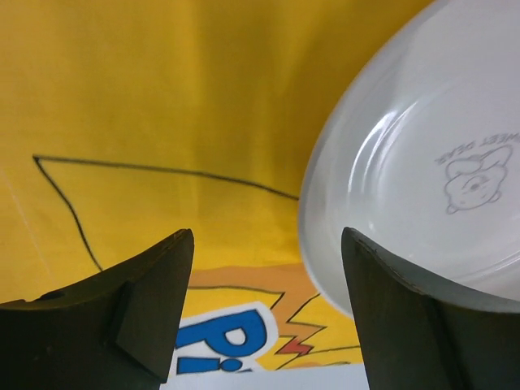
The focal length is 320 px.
Must the jaws be moved left so they line up with the yellow cartoon placemat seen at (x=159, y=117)? Return JSON.
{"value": true}
Left/right offset of the white plate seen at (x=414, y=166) with respect to the end effector in cm? A rough figure will do. Return JSON. Use signs: + is right.
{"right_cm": 7}
Ignoring left-right and up-down, how far ahead of the fingers along the approach axis is the yellow cartoon placemat in cm? A rough figure will do. Return JSON.
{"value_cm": 3}
How far must you still advance to be level with the white plate in cm? A rough figure will do. Return JSON.
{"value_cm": 3}
